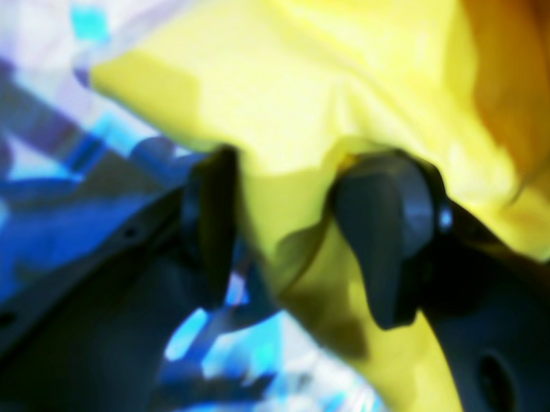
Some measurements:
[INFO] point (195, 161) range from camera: 9.4 centimetres
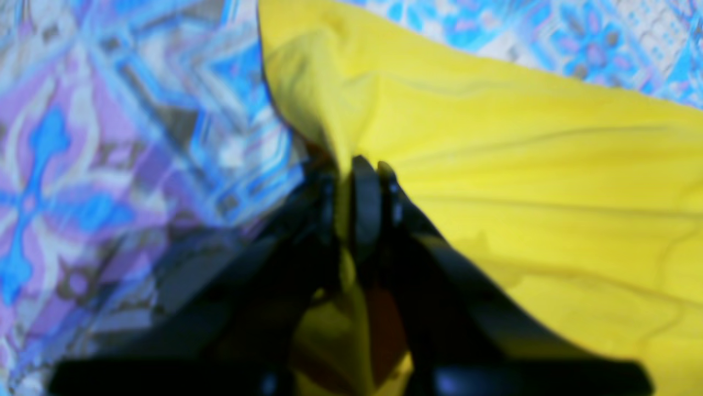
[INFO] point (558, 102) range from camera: 14.7 centimetres
